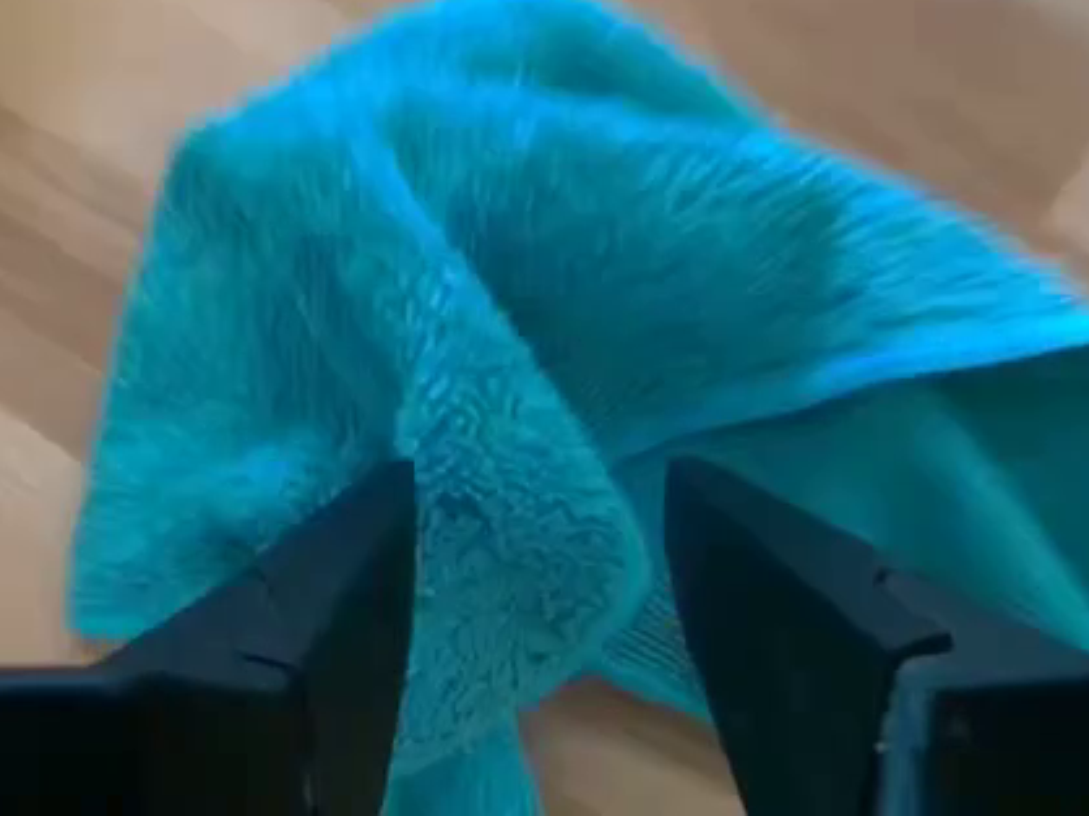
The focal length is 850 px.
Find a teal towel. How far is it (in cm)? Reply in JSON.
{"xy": [613, 324], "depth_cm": 12.1}
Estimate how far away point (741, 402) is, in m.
0.121
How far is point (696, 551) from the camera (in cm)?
9.3
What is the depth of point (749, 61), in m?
0.155
